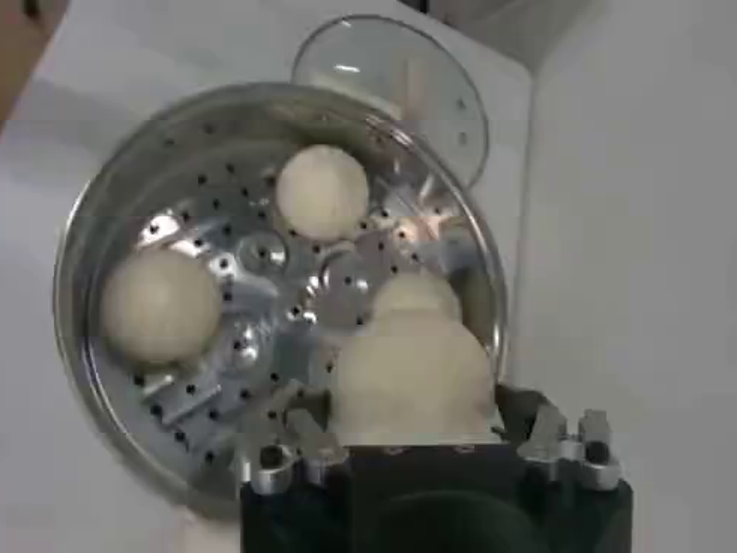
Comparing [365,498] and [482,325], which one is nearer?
[365,498]

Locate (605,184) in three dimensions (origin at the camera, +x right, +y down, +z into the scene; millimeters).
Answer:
(270, -105, 542)

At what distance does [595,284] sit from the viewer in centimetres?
51.3

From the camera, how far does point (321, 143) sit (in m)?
0.413

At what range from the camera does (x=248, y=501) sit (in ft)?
0.385

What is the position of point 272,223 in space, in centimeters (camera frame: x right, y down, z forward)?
(-7.6, -4.3, 39.7)

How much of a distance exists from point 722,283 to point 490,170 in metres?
0.363

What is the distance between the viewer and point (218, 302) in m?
0.341

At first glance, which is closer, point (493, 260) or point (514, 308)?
point (493, 260)

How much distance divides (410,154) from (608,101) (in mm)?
340

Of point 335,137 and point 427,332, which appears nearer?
point 427,332

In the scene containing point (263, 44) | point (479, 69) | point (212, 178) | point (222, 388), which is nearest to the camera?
point (222, 388)

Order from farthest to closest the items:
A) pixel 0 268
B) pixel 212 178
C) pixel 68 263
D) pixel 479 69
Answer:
pixel 479 69 → pixel 0 268 → pixel 212 178 → pixel 68 263

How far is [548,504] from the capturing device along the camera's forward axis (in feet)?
0.382

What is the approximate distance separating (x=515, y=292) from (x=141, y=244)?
0.457 m

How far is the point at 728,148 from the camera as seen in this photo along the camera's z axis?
40.3 cm

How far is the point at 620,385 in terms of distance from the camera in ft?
1.466

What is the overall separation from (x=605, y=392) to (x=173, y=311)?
0.395 metres

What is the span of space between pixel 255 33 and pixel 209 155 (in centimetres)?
31.1

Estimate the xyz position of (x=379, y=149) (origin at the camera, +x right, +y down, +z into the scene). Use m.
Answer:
(0.009, -0.103, 0.399)

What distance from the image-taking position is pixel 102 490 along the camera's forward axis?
43.3 centimetres

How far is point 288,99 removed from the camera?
35.9cm

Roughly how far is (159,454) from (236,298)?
0.117 meters
